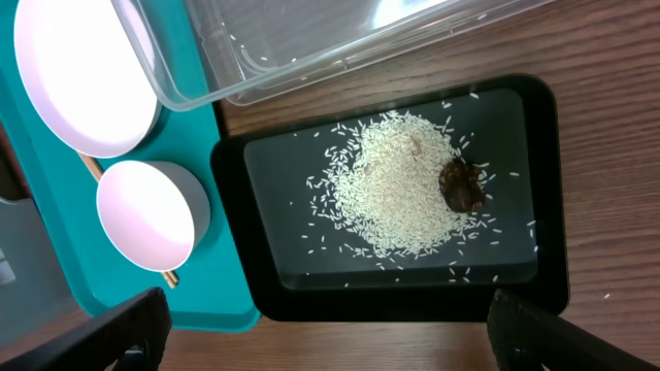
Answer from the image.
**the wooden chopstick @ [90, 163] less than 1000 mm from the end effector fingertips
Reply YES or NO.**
YES

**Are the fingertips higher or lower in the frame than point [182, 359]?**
higher

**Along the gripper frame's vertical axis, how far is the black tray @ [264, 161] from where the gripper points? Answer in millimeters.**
down by 45

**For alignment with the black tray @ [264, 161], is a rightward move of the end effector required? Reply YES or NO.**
NO

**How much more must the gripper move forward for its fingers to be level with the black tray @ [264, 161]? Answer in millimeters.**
236

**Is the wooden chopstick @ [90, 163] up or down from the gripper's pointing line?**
down

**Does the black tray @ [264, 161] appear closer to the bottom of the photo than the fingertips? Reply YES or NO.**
NO

